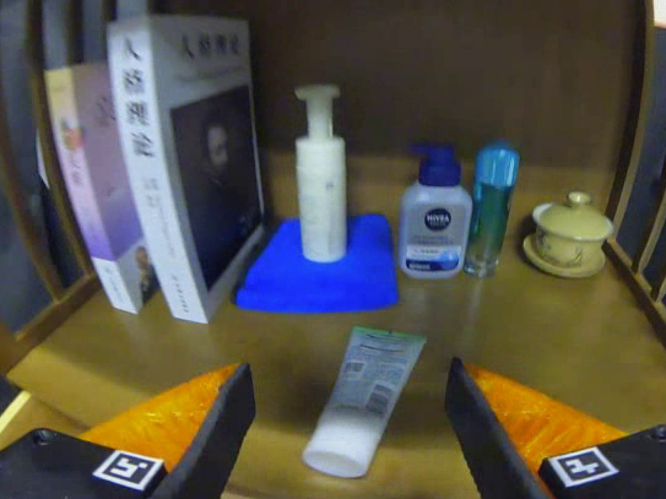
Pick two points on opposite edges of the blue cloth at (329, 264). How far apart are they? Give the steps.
Physical span ≈ 12.9 cm
Endpoints: (250, 268), (393, 261)
Span in the image = √((393 − 250)² + (268 − 261)²) = 143 px
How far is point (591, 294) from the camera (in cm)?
32.6
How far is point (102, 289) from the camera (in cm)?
33.1
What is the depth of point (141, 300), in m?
0.314
